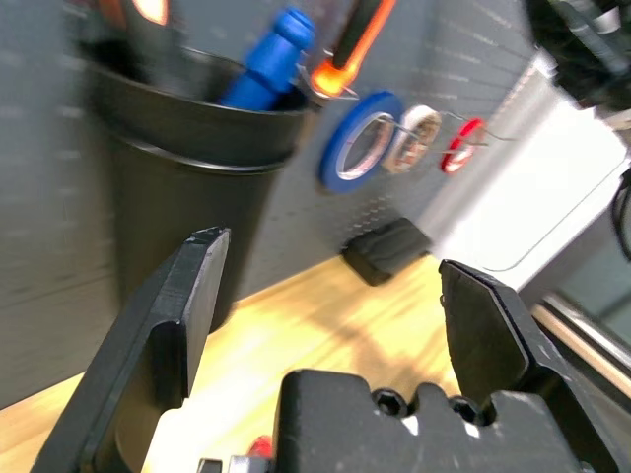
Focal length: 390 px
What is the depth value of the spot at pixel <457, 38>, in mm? 416
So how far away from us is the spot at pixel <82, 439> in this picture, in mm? 55
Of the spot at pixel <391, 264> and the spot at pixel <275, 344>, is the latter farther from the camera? no
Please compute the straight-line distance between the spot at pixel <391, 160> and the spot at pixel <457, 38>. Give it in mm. 145
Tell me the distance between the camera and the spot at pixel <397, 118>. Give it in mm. 417
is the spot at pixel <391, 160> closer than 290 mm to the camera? no
